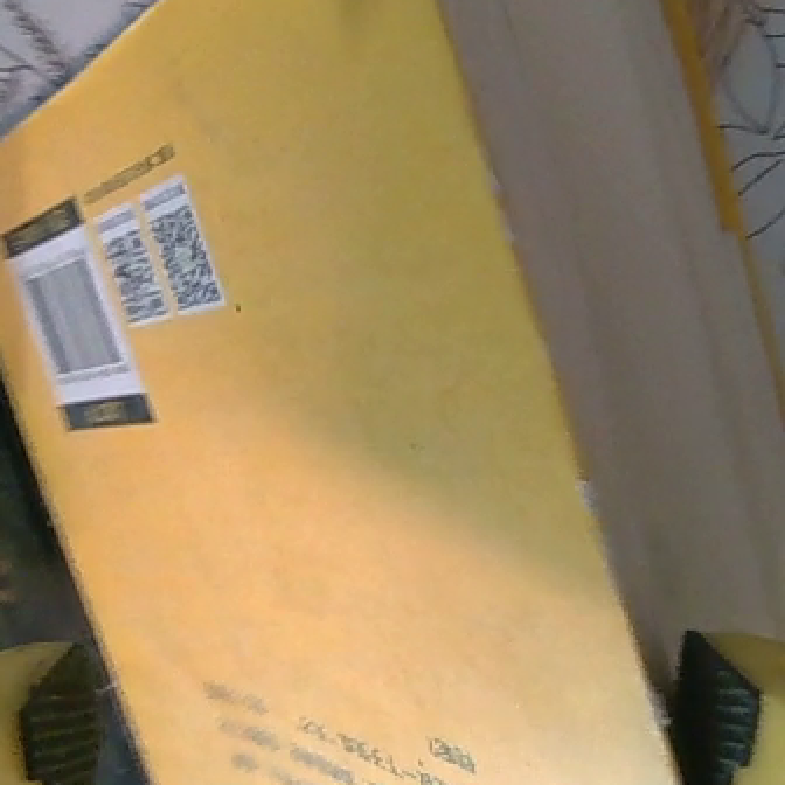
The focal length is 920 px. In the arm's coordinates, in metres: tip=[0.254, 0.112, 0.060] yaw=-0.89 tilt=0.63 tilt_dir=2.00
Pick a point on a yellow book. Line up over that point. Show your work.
Yellow book: at (300, 304)
Where the gripper would land: (578, 494)
Error right in the image ≈ -0.033 m
Error up in the image ≈ 0.029 m
Image right, in the arm's axes = (cos(yaw), sin(yaw)) = (cos(-0.89), sin(-0.89)) = (0.629, -0.777)
Image up, in the arm's axes = (-sin(yaw), cos(yaw)) = (0.777, 0.629)
Move = error right · image right + error up · image up = -0.033 · (0.629, -0.777) + 0.029 · (0.777, 0.629) = (0.002, 0.044) m
New position = tip + move = (0.254, 0.112) + (0.002, 0.044) = (0.256, 0.156) m
Length of the move = √(0.002² + 0.044²) = 0.044 m
Lined up to begin with (within 0.02 m)? 0.044 ≥ 0.02, so no
